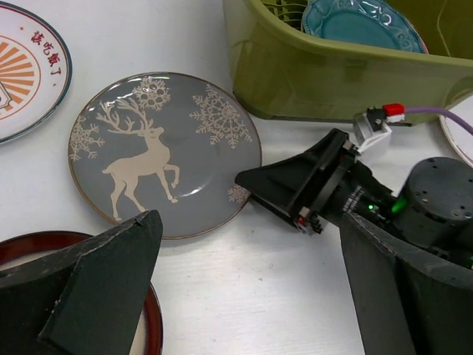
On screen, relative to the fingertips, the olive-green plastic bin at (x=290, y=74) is higher.
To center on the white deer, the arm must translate left.
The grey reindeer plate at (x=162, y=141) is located 28.1 cm from the end effector's fingertips.
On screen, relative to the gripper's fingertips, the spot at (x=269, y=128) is higher.
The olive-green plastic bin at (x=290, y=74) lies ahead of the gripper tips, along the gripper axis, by 22.9 cm.
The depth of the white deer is 36.8 cm.
